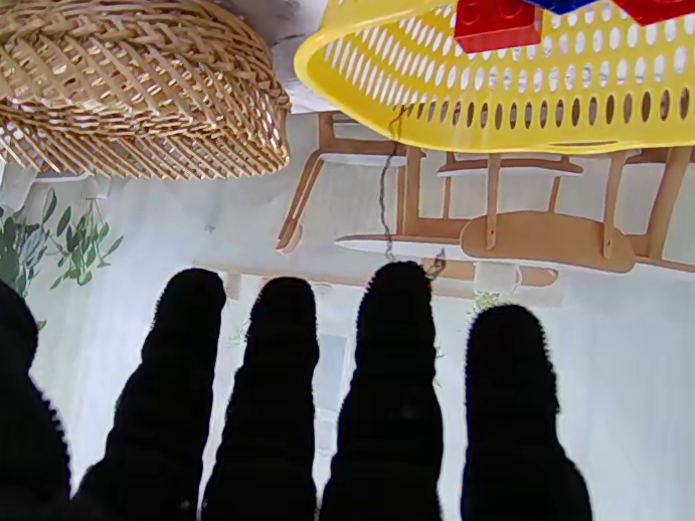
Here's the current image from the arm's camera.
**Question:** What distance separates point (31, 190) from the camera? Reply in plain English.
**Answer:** Estimated at 1002 mm.

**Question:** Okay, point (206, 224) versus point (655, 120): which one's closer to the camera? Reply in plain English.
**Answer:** Point (655, 120) sits closer.

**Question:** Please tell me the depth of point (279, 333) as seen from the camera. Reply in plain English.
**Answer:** It's about 129 mm away.

